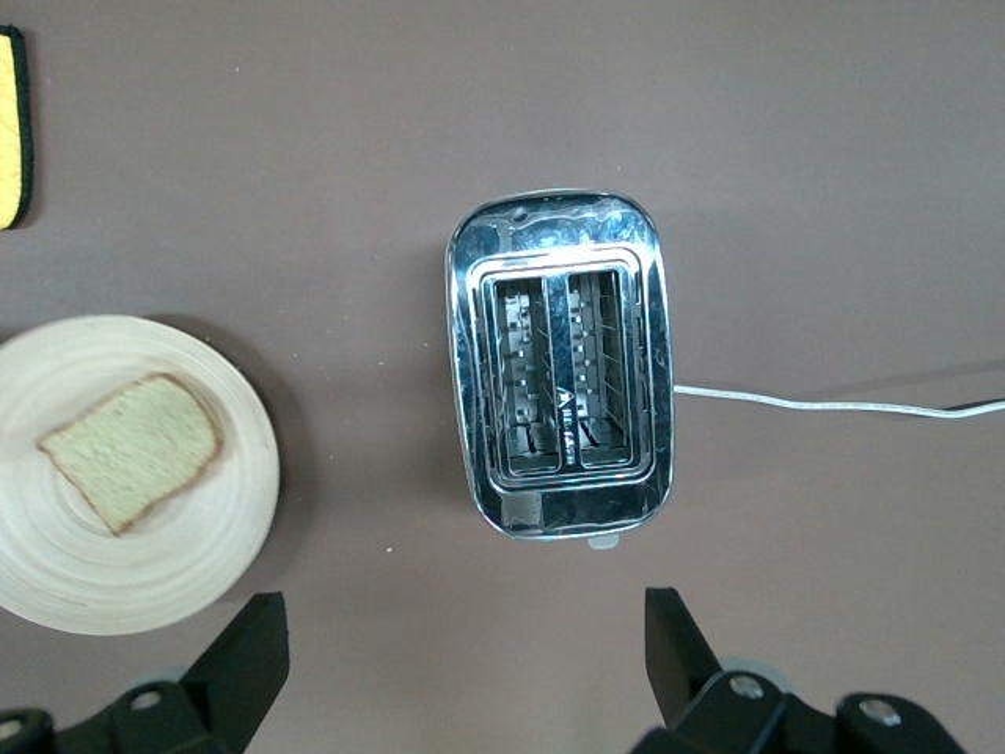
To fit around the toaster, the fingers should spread 15 cm.
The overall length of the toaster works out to 24 cm.
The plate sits 61 cm from the camera.
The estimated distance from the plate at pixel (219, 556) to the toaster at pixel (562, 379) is 42 cm.
